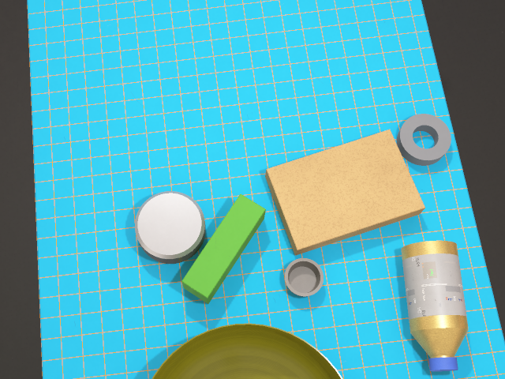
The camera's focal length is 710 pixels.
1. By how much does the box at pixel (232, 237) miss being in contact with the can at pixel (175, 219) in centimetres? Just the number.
1
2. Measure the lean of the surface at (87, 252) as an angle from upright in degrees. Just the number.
90
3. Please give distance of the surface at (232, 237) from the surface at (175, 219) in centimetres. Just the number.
7
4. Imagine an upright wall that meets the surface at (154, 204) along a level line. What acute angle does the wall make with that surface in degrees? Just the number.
89
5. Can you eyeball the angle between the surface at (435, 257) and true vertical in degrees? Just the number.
85
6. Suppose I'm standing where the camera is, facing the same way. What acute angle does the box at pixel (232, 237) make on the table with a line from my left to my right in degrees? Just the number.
58
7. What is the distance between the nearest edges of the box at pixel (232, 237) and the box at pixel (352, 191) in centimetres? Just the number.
2
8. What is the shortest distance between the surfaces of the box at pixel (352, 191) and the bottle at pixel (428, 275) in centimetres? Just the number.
4
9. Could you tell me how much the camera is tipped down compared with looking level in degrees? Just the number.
72
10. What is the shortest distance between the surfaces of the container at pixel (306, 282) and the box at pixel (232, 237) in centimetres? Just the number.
6
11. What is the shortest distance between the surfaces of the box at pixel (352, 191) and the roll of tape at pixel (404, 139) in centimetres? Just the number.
1
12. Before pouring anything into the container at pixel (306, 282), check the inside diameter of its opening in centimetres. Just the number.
4
